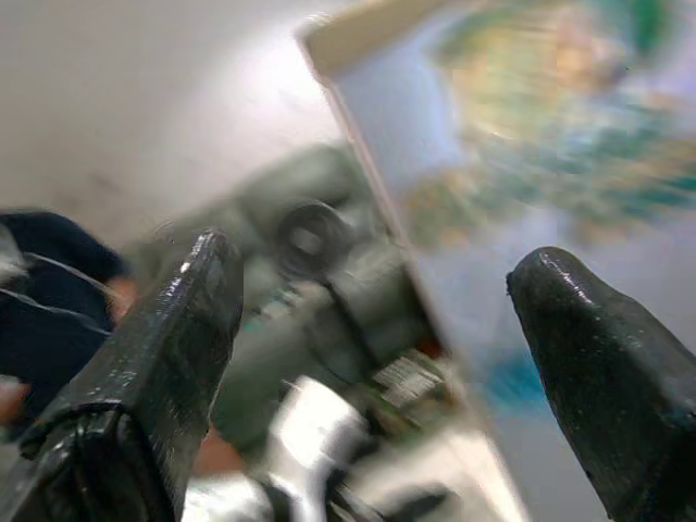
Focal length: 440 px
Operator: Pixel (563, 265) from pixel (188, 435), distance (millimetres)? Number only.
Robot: 76
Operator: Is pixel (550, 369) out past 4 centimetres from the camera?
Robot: yes
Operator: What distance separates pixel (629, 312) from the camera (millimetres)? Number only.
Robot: 71
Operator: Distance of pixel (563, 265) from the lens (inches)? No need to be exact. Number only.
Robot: 3
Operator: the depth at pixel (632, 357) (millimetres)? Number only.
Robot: 64
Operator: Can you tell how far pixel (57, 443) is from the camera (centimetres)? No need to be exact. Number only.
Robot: 6
